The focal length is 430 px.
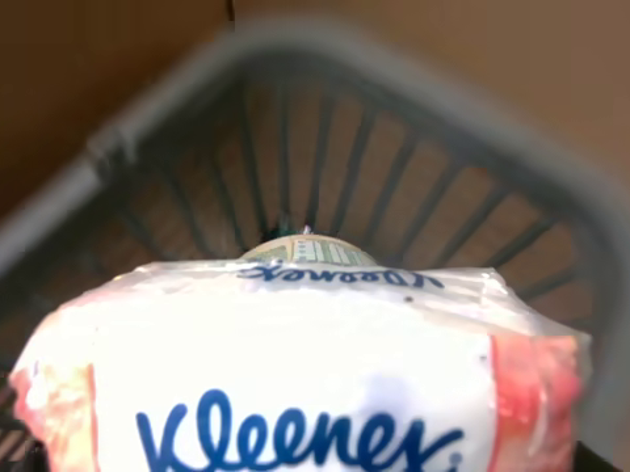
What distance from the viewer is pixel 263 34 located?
0.890 ft

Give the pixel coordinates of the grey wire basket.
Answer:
[110,138]

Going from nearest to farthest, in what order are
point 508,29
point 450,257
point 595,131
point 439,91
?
point 439,91, point 450,257, point 508,29, point 595,131

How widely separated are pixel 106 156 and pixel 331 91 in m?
0.15

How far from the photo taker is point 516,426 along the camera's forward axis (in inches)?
2.18

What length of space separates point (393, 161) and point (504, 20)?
0.829 feet

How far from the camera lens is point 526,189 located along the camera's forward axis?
0.26m

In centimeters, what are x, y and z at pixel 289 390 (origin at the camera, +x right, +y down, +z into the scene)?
(-0.3, 2.0, 5.5)

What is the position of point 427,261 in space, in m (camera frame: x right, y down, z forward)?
(0.101, 0.023, 0.381)

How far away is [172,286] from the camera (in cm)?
6.9

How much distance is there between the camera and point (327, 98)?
0.30 m

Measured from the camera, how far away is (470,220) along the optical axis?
31.1 centimetres

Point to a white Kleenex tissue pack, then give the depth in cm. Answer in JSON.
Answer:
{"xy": [293, 354], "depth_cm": 5.8}

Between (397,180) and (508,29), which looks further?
(508,29)

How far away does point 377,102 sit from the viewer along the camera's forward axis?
0.929 feet

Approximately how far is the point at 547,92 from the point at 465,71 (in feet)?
0.32

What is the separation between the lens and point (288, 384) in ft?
0.18

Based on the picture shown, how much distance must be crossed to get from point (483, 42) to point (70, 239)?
456 millimetres

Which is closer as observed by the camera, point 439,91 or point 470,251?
point 439,91
